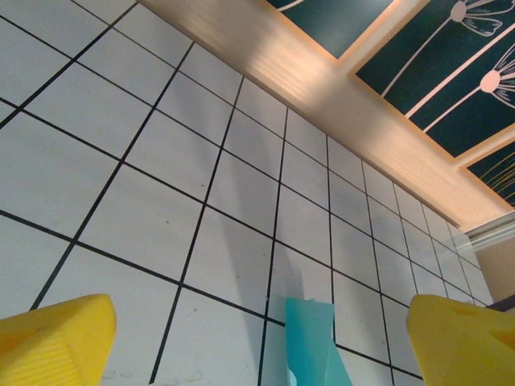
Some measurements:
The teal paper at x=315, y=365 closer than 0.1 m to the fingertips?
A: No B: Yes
A: No

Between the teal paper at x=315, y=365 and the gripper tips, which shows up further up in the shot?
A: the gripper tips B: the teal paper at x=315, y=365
A: the gripper tips

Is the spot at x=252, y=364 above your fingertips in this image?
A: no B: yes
A: no

